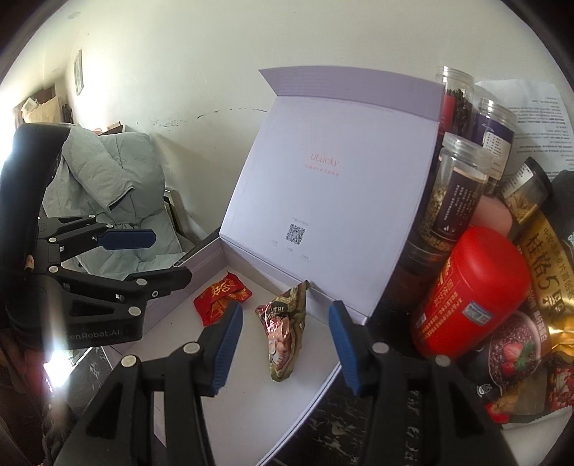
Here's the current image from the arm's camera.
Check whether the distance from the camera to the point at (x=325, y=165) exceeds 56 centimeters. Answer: no
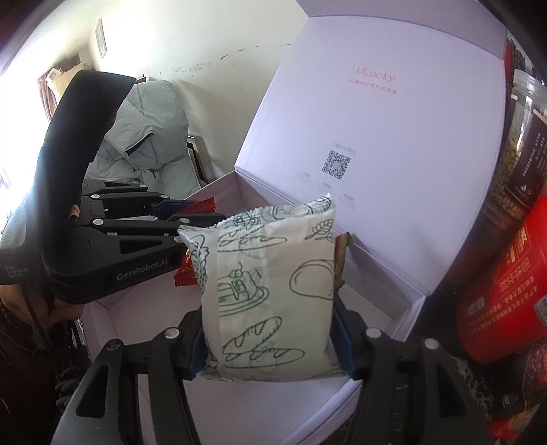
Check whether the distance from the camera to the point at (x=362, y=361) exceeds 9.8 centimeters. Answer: no
